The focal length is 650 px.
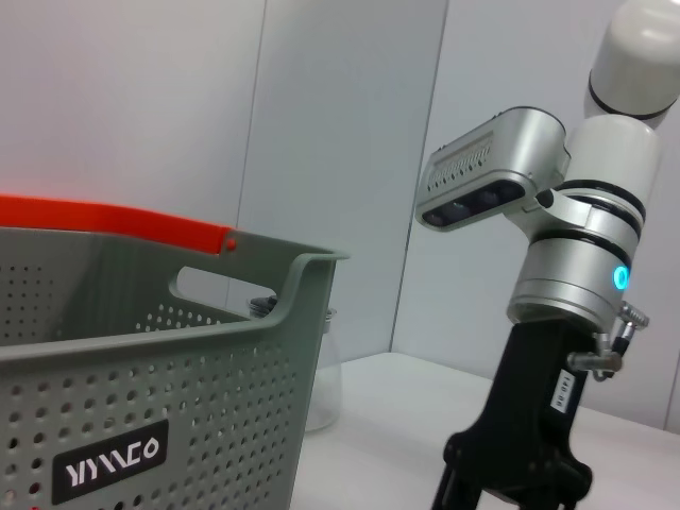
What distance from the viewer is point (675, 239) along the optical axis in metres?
0.846

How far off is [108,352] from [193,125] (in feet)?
1.308

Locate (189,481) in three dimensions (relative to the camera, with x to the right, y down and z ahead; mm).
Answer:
(-71, 110, 323)

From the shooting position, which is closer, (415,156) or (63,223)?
(63,223)

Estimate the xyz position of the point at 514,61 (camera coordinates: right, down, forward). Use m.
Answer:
(0.266, -0.292, 0.958)

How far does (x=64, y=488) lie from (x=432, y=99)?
87.2 centimetres

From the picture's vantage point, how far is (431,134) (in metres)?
1.019

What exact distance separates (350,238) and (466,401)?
0.263 m

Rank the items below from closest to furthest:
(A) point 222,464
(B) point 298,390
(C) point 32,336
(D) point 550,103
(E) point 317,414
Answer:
(A) point 222,464
(B) point 298,390
(C) point 32,336
(E) point 317,414
(D) point 550,103

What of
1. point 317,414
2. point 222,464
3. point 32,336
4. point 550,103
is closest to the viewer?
point 222,464

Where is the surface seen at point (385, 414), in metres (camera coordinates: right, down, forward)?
(0.058, 0.173, 0.723)

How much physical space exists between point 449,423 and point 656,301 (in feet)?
1.131

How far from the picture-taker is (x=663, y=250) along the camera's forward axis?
0.853 meters

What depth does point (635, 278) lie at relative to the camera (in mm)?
868

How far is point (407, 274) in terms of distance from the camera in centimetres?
103.2

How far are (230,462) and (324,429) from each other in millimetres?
308

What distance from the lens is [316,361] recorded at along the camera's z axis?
0.410 m

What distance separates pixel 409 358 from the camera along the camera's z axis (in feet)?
3.288

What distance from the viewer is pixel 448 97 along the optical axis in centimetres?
100.8

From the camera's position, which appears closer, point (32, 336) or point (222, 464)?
point (222, 464)

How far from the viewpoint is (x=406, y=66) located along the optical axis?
37.03 inches

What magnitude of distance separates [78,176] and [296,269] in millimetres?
267

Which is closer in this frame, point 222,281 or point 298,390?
point 298,390
